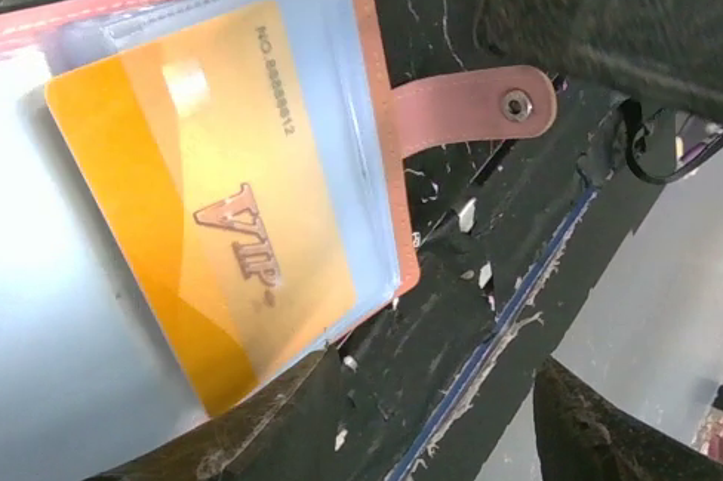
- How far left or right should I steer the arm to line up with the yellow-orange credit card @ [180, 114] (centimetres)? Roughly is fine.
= 5 to the left
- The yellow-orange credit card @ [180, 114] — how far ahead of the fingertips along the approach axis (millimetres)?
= 29
